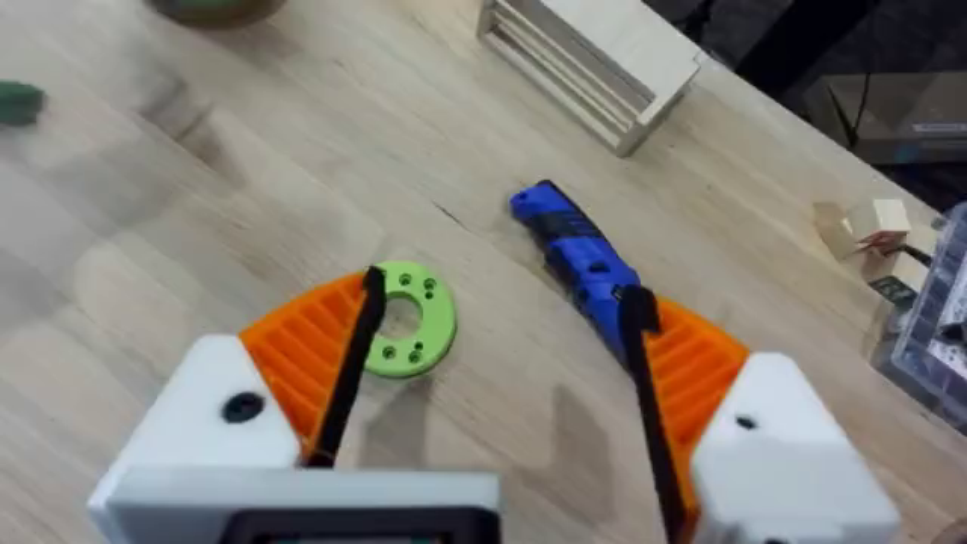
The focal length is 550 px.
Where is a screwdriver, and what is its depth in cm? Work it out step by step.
Pixel: (576, 265)
Opposite edges: (564, 286), (612, 248)
Size in the image = sqrt((612 - 564)^2 + (286 - 248)^2) = 61 px
Real size ≈ 4.9 cm
Depth = focal length * real size / size in the image = 550 * 4.9 / 61 = 44.2 cm
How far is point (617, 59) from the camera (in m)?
0.483
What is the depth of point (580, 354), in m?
0.448
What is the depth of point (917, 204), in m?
0.554
